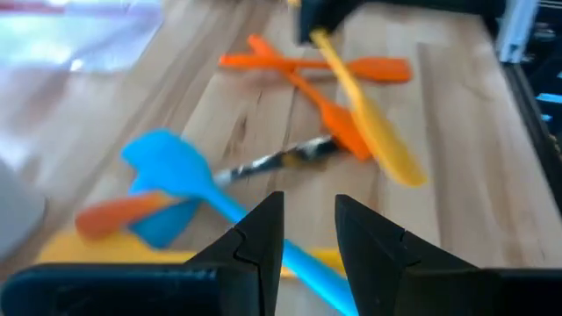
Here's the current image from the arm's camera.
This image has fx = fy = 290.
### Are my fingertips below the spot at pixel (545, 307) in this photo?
no

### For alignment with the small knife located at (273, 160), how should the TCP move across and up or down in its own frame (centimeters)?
left by 1.8 cm / down by 2.3 cm

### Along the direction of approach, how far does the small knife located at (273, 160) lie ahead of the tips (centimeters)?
11.8 cm

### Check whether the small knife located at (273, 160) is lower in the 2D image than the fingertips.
no

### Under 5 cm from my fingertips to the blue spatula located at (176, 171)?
no

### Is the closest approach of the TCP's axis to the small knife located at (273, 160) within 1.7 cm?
no

